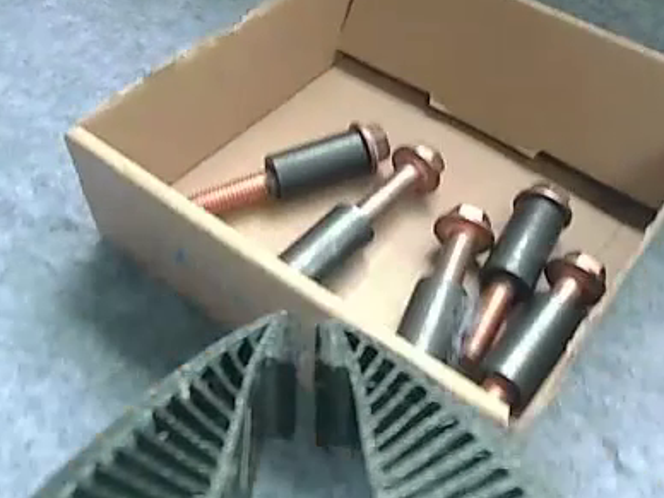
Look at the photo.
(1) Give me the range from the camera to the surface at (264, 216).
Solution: 271 millimeters
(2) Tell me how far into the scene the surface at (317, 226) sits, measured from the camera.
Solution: 250 millimeters
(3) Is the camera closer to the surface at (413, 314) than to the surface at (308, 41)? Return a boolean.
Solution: true
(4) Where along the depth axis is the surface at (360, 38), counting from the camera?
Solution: 313 millimeters
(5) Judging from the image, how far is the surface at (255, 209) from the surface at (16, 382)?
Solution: 92 millimeters
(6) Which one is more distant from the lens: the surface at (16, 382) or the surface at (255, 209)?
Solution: the surface at (255, 209)
